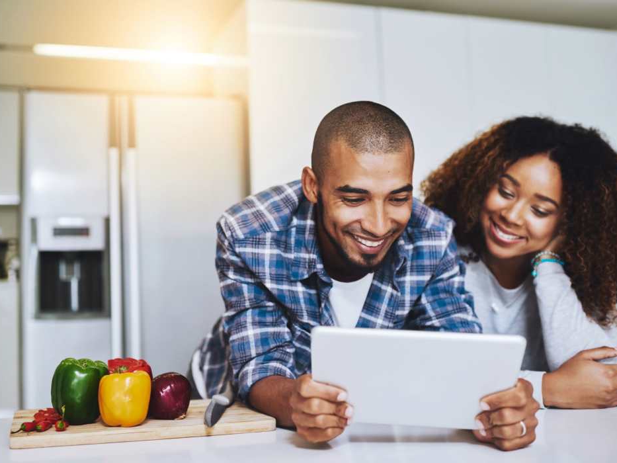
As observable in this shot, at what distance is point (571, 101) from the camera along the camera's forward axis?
6.42ft

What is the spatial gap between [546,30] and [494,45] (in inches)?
6.6

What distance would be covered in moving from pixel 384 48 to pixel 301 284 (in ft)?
4.27

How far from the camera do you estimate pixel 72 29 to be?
62.3 inches

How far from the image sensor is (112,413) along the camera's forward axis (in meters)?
0.76

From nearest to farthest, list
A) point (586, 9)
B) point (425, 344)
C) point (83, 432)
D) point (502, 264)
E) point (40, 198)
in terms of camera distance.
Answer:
point (425, 344) < point (83, 432) < point (502, 264) < point (586, 9) < point (40, 198)

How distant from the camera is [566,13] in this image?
170 cm

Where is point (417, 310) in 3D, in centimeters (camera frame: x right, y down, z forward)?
(17, 12, 102)

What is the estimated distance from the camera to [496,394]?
677 mm

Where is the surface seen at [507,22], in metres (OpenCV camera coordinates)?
(0.65, -0.68, 2.12)

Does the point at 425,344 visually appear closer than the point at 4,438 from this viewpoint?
Yes

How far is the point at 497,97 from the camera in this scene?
2.15 metres

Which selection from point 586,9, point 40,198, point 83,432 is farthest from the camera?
point 40,198

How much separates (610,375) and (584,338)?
6.7 inches

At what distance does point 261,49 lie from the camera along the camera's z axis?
1973mm

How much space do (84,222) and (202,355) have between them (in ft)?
3.01

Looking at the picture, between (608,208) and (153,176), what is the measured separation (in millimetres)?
1343

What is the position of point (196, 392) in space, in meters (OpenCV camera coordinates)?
(-0.22, 0.32, 1.29)

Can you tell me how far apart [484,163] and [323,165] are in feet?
1.74

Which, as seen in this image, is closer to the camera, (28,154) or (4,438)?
(4,438)

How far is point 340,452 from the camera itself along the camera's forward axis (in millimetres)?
694

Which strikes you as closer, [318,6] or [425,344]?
[425,344]

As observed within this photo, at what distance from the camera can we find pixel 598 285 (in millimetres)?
1169
